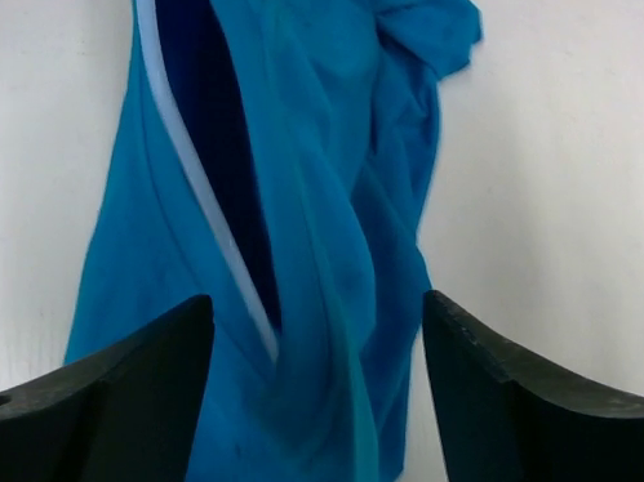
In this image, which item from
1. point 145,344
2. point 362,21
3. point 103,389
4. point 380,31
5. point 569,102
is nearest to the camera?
point 103,389

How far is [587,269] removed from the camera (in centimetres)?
32.3

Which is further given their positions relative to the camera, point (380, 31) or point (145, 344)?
point (380, 31)

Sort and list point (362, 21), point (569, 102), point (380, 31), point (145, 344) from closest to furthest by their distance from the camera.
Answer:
point (145, 344) < point (362, 21) < point (380, 31) < point (569, 102)

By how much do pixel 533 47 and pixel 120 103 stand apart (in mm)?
277

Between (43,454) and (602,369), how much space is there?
327 millimetres

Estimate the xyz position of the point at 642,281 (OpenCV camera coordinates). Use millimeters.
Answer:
(211, 27, 327)

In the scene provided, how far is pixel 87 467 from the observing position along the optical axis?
75mm

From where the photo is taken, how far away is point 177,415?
0.379ft

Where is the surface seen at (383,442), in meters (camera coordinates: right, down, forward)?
(0.034, 0.110, 0.275)

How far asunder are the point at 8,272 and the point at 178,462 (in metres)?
0.206

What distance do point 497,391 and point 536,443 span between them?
1.5cm

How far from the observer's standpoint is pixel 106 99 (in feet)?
0.976

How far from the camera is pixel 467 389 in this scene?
0.099 m

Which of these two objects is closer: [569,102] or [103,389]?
[103,389]

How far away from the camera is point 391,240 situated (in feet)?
0.925

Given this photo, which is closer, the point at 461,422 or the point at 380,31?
the point at 461,422

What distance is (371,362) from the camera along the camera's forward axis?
0.894 feet

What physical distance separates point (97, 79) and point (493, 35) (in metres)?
0.260

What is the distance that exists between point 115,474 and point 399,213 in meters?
0.229

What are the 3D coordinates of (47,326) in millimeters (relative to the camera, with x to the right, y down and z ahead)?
(-143, 45, 268)

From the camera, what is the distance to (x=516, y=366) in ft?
0.290

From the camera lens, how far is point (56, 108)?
0.293 meters
